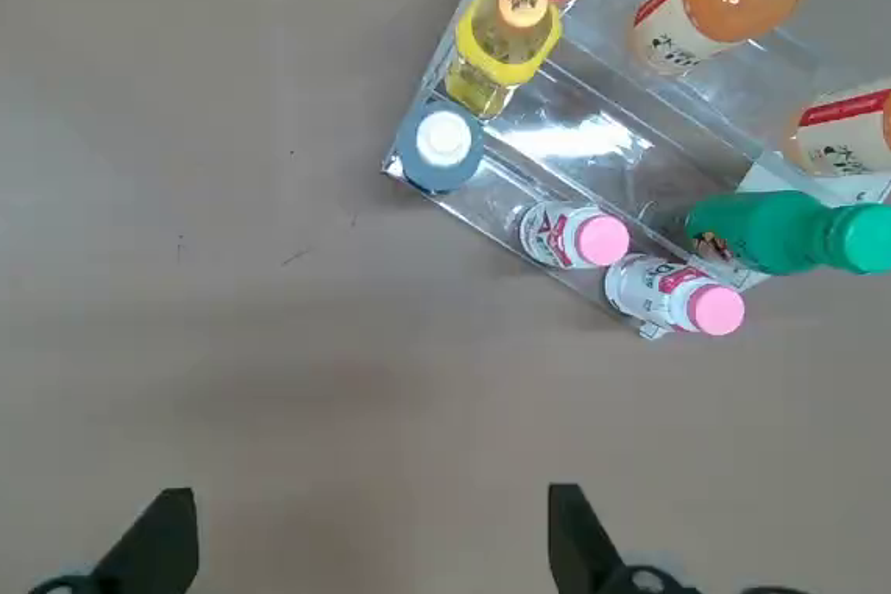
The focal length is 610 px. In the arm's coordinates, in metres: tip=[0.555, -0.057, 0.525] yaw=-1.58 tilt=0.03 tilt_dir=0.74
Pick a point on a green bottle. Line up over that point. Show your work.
Green bottle: pixel (790, 233)
Where the gripper would land: (413, 282)
Offset right in the image ≈ 0.273 m
Offset up in the image ≈ 0.058 m
Image right, in the arm's axes = (cos(yaw), sin(yaw)) = (cos(-1.58), sin(-1.58)) = (-0.009, -1.000)
Image up, in the arm's axes = (-sin(yaw), cos(yaw)) = (1.000, -0.009)
Move = offset right · image right + offset up · image up = 0.273 · (-0.009, -1.000) + 0.058 · (1.000, -0.009) = (0.056, -0.274) m
Target = tip + move = (0.555, -0.057) + (0.056, -0.274) = (0.611, -0.331) m
Distance to move = √(0.056² + (-0.274)²) = 0.280 m
Lined up to begin with (within 0.02 m)? 0.280 ≥ 0.02, so no
